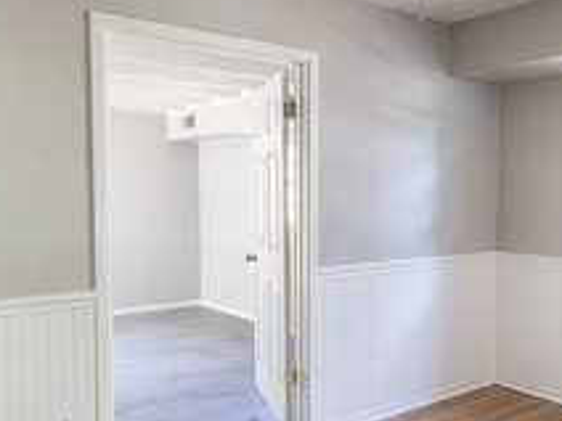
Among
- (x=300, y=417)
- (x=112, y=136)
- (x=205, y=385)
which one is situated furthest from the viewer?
(x=112, y=136)

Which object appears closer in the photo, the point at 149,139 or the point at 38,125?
the point at 38,125

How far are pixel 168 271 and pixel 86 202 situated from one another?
5.81 metres

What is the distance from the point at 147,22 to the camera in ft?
10.8

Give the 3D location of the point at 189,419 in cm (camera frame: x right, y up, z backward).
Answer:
(-55, -131, -430)

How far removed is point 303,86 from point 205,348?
3229 millimetres

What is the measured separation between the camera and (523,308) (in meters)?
4.64

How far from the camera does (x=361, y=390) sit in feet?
13.5

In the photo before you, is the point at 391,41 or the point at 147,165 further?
the point at 147,165

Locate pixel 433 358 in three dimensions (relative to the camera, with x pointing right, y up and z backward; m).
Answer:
(1.01, -0.98, -4.48)

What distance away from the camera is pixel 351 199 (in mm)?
4082

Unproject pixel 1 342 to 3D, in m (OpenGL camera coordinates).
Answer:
(-1.10, -0.54, -2.88)

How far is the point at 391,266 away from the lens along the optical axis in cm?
425

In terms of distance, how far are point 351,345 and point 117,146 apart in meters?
5.09

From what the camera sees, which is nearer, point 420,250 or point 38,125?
point 38,125

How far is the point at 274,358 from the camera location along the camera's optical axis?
4193 millimetres

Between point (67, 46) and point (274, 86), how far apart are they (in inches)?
52.0

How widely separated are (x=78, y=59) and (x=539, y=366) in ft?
11.0

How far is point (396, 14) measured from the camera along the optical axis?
4.30 metres

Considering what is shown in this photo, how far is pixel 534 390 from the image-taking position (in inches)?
178

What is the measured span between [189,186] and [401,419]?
5.51 meters

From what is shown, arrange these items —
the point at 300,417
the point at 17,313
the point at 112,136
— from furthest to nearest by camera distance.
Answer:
the point at 112,136, the point at 300,417, the point at 17,313

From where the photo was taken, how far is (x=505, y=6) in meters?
4.12
